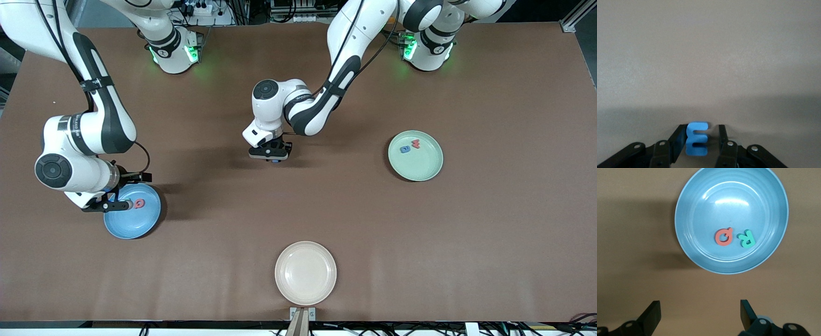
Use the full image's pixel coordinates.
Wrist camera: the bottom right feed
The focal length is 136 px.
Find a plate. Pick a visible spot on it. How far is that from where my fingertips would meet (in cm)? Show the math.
Where the fingertips would meet: at (700, 301), depth ≈ 16.4 cm
Plate: at (702, 220), depth ≈ 24.4 cm
Forward = object depth − fingertip depth = 24.4 − 16.4 = 8.0 cm
Right of the fingertips ≈ -0.2 cm
Down from the fingertips ≈ -11.6 cm
Straight-line distance = √(forward² + right² + down²) = √(8.0² + (-0.2)² + (-11.6)²) = 14.1 cm
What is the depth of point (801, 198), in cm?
25.0
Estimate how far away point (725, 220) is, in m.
0.248
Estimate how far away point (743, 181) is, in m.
0.225
